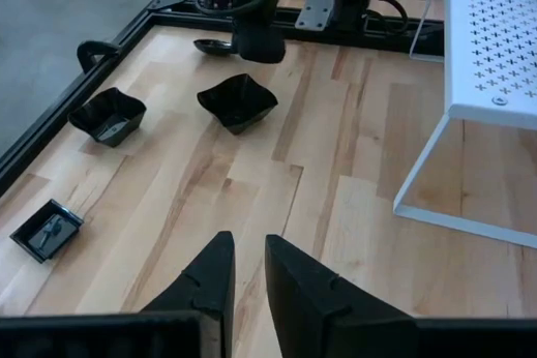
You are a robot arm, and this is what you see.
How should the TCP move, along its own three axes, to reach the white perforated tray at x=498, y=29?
right by 23.6 centimetres, up by 8.8 centimetres, forward by 23.1 centimetres
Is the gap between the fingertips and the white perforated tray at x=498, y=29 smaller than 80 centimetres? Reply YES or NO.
YES
